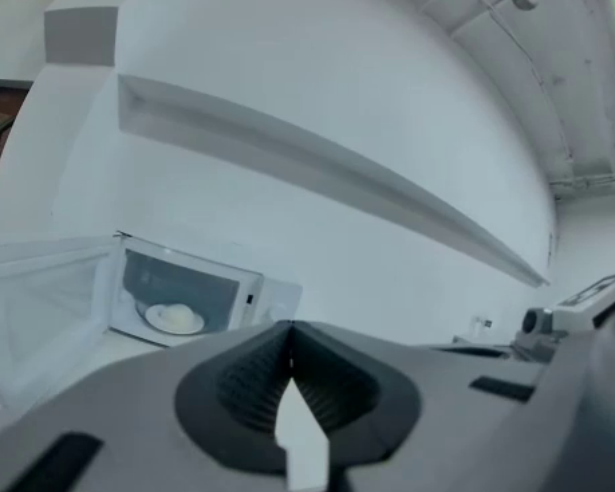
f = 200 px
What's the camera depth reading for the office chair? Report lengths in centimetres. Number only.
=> not visible
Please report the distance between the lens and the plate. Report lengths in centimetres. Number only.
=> 42.6
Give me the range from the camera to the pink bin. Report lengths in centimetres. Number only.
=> not in view
